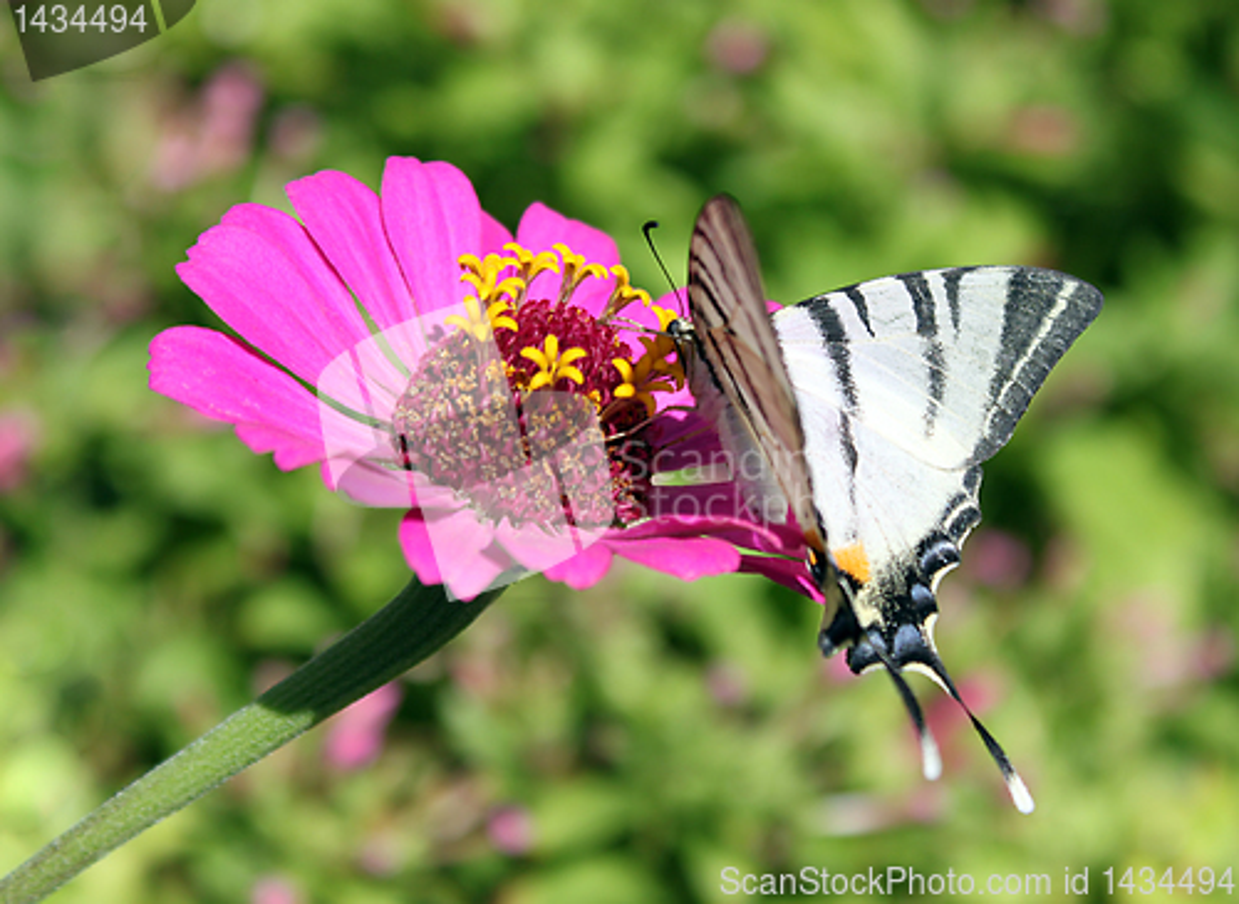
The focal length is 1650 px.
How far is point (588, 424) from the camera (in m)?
0.15
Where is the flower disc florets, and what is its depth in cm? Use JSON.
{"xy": [536, 397], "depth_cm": 15.2}
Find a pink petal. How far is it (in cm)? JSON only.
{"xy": [273, 288], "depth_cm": 14.5}
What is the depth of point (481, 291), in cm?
15.6
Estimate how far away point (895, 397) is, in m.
0.16
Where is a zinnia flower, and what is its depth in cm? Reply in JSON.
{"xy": [459, 382], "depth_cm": 15.4}
